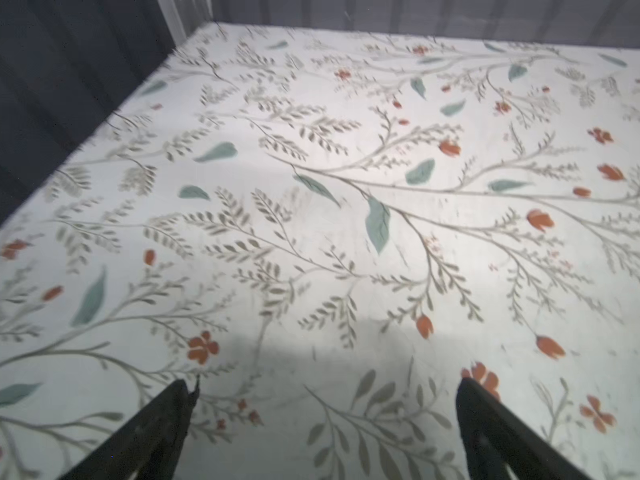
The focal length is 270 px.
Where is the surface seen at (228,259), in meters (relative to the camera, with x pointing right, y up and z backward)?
(-0.052, -0.010, -0.156)

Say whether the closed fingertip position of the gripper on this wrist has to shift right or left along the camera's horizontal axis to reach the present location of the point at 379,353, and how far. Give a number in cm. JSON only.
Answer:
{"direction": "right", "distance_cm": 2.8}

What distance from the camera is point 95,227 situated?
0.17 m

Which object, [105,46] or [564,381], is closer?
[564,381]

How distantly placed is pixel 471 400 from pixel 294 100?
236mm

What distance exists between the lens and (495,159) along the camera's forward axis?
0.19m

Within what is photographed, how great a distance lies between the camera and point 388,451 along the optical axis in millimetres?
107

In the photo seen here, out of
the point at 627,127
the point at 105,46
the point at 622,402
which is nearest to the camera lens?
the point at 622,402

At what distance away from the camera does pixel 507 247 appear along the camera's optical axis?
0.15 metres

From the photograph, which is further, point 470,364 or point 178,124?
point 178,124

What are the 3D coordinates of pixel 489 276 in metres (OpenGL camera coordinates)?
(0.092, -0.018, -0.145)

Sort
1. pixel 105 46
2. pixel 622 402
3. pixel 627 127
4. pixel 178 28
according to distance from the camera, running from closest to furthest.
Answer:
pixel 622 402 → pixel 627 127 → pixel 105 46 → pixel 178 28

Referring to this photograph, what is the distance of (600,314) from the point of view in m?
0.13

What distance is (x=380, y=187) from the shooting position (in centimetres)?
18.2

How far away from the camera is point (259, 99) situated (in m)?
0.24

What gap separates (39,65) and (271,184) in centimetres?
21.5

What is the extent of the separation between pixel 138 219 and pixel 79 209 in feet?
0.14

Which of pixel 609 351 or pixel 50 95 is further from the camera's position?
pixel 50 95

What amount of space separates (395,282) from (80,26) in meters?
0.34

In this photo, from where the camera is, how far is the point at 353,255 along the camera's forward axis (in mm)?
155

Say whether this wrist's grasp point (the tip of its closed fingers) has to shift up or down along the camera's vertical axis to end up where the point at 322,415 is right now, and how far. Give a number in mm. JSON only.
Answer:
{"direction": "down", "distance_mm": 18}

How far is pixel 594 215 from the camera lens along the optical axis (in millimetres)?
164

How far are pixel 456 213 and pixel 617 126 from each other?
166mm

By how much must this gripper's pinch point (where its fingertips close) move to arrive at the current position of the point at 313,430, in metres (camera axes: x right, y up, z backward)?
(-0.003, -0.023, -0.017)

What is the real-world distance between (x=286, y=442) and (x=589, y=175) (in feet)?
0.79

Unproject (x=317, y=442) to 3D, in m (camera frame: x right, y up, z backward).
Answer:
(-0.001, -0.077, -0.109)

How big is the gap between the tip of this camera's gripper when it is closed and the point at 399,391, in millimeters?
44
